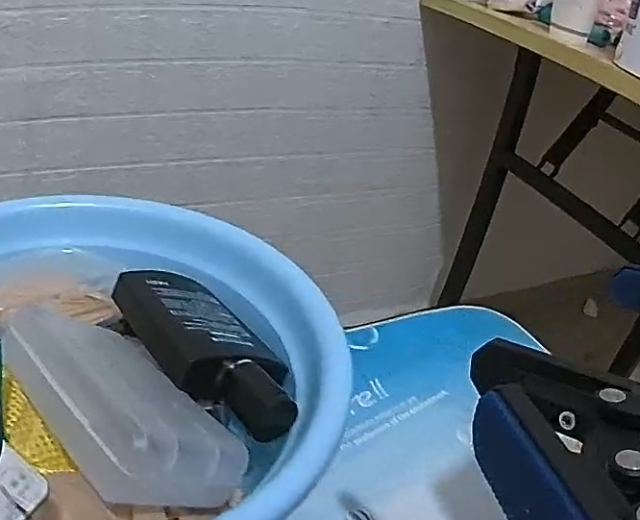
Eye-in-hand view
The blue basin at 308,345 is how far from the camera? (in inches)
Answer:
around 11.1 in
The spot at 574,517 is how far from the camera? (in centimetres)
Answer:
around 7.5 cm
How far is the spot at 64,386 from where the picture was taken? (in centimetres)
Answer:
around 20.6 cm
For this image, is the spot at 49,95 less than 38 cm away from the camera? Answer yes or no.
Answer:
no
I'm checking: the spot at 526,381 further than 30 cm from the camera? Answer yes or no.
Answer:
no
